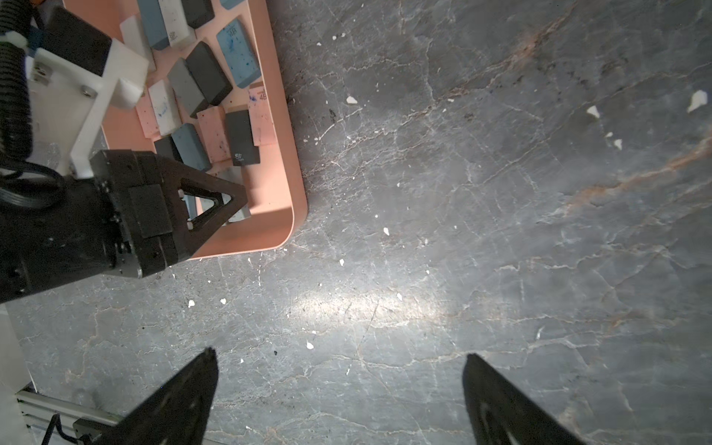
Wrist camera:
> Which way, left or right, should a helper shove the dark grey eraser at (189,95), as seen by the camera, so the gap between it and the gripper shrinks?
Right.
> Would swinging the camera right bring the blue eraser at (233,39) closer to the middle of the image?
No.
